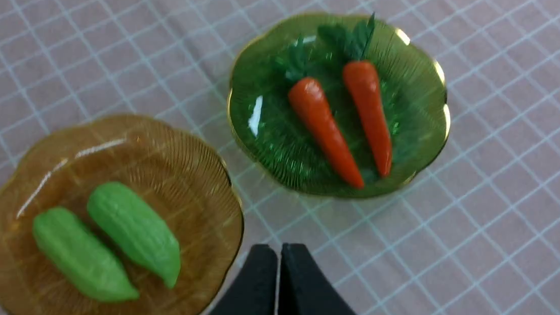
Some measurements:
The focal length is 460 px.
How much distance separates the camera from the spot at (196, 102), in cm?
The camera is separated from the spot at (196, 102) by 45.0 cm.
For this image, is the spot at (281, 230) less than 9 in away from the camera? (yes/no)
No
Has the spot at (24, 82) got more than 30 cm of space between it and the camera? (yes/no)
Yes
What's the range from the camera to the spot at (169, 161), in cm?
In camera coordinates, the spot at (169, 161) has a depth of 40.6 cm.
